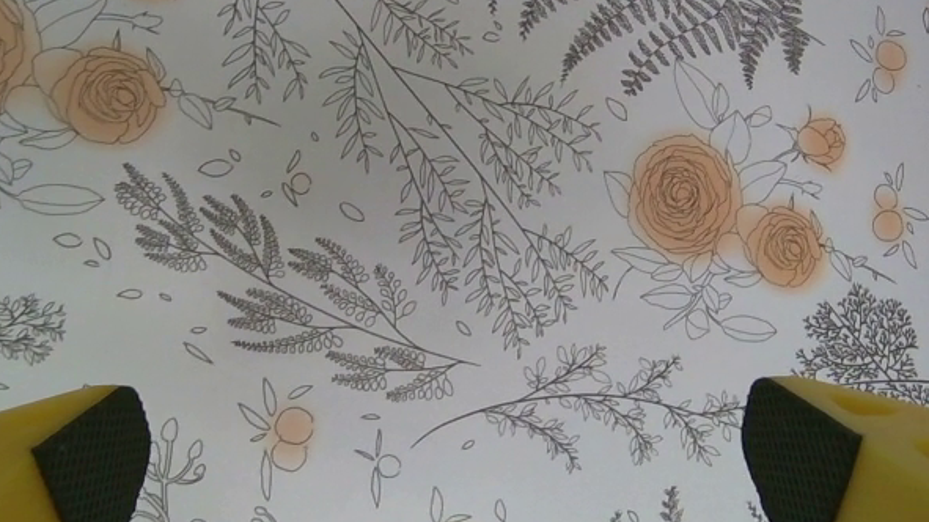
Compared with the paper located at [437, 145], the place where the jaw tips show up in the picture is lower.
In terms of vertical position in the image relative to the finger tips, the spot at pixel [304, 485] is further down.
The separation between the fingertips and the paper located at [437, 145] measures 10.1 cm.
